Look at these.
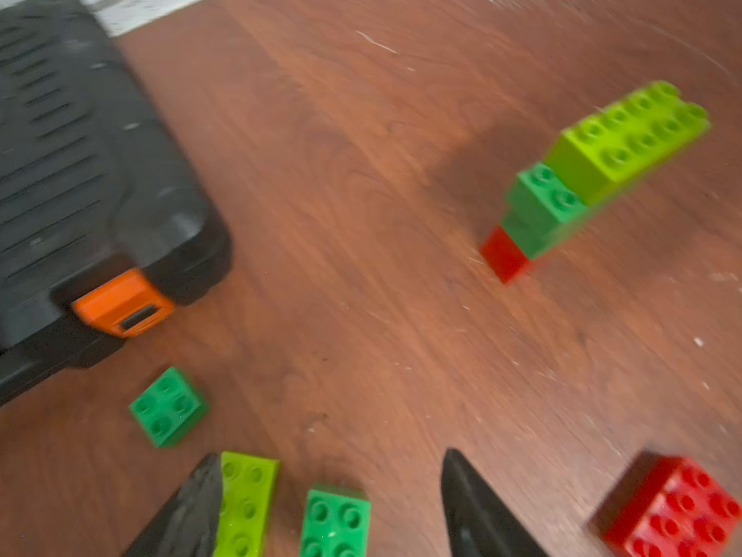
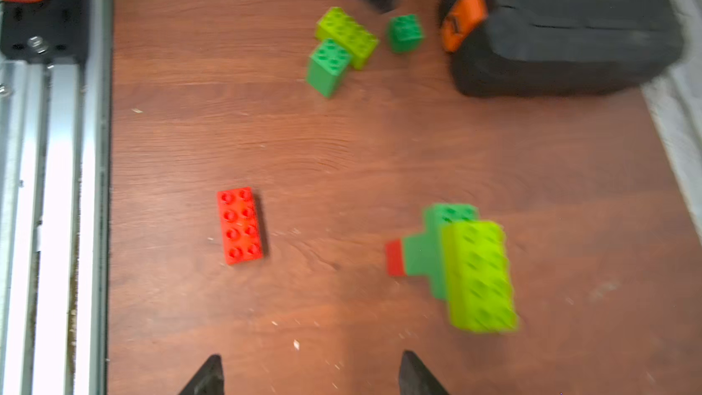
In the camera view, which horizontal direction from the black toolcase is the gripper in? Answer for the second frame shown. left
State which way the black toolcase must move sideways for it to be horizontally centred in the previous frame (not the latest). right
